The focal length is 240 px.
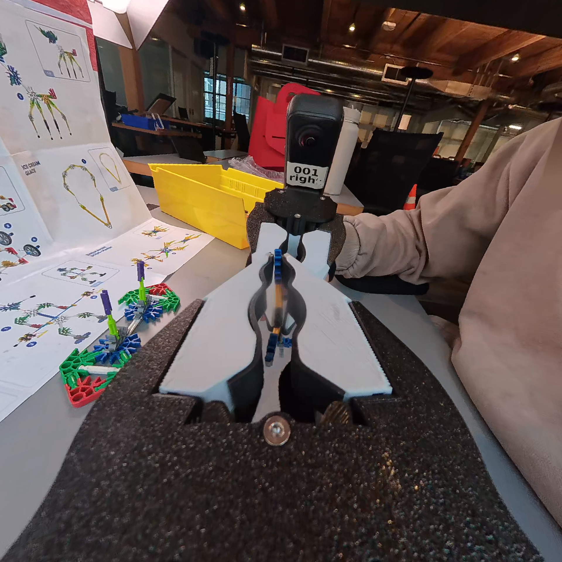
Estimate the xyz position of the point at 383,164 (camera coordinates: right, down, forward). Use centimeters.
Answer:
(55.9, -63.2, 128.4)

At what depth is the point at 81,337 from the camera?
23.6 centimetres

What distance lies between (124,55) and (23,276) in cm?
455.0

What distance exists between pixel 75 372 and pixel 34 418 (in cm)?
3.6

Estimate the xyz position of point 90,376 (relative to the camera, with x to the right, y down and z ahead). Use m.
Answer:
(-0.164, 0.083, 0.203)

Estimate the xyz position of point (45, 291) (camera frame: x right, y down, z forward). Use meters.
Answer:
(-0.280, 0.013, 0.280)

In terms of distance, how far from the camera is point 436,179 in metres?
2.976

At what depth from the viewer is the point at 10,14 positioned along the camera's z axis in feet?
0.889

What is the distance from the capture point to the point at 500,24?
2.775 m

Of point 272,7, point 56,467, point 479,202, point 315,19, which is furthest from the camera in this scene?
point 315,19

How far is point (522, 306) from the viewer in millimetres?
242

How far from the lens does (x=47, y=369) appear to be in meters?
0.203

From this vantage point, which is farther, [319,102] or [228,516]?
[319,102]

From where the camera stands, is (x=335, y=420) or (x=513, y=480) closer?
(x=335, y=420)

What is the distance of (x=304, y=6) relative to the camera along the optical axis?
14.227 ft

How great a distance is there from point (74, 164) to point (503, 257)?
1.980ft

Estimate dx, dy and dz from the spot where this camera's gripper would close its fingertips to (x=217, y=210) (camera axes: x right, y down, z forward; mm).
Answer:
(-120, -121, 296)

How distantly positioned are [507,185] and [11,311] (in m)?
0.583

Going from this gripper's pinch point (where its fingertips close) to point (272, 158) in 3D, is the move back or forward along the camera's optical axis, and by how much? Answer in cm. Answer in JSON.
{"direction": "forward", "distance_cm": 78.4}

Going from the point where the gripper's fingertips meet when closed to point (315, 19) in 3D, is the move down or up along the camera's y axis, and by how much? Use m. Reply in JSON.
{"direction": "up", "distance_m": 5.175}

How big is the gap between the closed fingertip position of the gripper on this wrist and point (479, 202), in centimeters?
31.8

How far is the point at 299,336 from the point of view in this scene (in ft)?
0.263

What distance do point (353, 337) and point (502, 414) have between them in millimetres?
242

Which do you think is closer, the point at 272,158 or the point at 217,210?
the point at 217,210

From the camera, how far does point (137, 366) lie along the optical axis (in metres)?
0.070

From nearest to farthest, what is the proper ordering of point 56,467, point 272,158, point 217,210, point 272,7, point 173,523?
1. point 173,523
2. point 56,467
3. point 217,210
4. point 272,158
5. point 272,7

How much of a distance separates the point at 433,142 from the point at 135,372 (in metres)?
1.420
